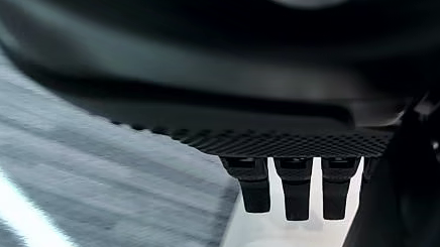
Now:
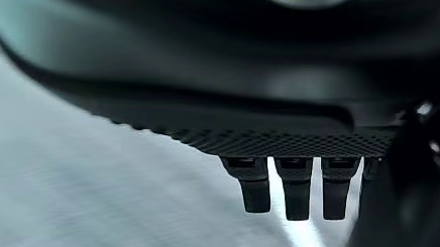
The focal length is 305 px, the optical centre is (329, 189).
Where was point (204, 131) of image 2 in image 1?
on the gripper
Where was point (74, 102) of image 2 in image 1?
on the gripper
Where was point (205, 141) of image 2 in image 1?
on the gripper
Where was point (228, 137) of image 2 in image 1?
on the gripper
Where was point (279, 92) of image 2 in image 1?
on the gripper
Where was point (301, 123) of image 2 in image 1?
on the gripper
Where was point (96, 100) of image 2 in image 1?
on the gripper
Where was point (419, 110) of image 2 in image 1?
on the gripper
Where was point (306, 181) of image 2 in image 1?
on the gripper
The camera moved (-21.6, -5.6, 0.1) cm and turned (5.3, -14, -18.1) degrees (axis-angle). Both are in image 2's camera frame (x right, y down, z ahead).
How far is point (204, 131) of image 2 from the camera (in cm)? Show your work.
Match in image 1: it moves with the camera, so can't triangulate
Depth by eye ≈ 7.3 cm
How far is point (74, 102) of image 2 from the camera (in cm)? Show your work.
Match in image 1: it moves with the camera, so can't triangulate
Depth by eye ≈ 6.2 cm
